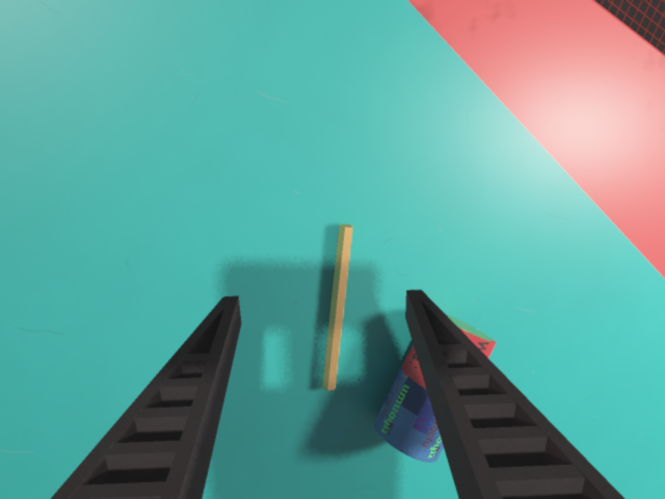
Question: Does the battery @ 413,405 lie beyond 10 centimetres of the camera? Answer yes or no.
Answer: yes

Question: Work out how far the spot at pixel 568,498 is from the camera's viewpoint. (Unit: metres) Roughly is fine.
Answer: 0.08 metres

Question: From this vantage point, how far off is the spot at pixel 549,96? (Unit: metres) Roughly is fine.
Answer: 0.25 metres

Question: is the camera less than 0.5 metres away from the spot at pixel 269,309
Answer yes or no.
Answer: yes

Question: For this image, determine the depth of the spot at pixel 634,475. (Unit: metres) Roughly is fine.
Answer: 0.35 metres

